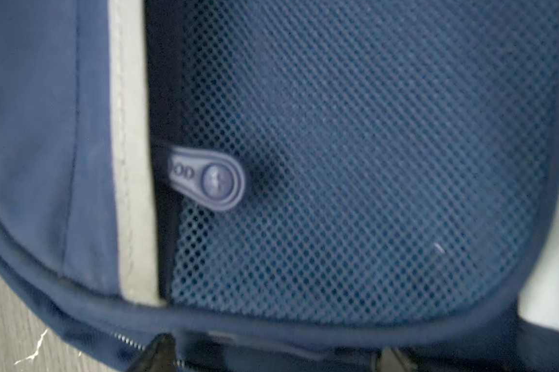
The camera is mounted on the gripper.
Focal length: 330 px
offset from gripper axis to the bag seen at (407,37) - 29 mm right, then 78 mm up
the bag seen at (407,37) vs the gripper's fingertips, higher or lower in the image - higher
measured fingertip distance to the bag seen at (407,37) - 84 mm
